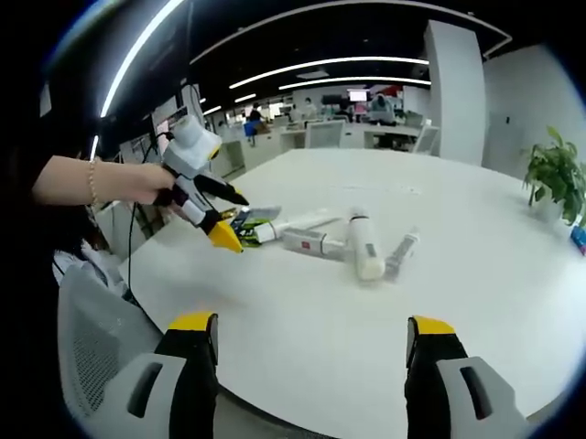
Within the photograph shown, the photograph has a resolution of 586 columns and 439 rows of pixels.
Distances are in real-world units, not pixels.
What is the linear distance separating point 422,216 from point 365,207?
0.14 meters

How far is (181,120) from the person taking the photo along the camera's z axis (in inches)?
7.53

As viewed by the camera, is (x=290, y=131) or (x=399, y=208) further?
(x=290, y=131)

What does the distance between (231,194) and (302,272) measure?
0.643 ft

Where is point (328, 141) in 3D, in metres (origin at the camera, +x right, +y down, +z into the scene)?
(0.244, -0.930, 1.902)

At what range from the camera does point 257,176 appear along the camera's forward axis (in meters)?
0.79

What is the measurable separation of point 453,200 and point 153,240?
3.020 feet

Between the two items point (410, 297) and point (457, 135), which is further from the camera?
point (457, 135)

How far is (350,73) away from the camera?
413.2cm

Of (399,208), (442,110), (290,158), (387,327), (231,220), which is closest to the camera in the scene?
(387,327)

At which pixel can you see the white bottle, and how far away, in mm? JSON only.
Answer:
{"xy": [365, 251], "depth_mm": 272}

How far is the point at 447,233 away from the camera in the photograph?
335mm

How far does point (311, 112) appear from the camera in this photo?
16.048 feet

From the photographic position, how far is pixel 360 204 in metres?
0.48

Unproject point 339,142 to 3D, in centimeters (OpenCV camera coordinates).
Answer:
(37.8, -96.5, 198.5)

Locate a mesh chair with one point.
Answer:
[101,338]

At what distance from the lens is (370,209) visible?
1.472 feet

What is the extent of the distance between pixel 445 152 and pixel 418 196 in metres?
2.55

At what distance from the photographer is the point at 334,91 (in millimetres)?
4510
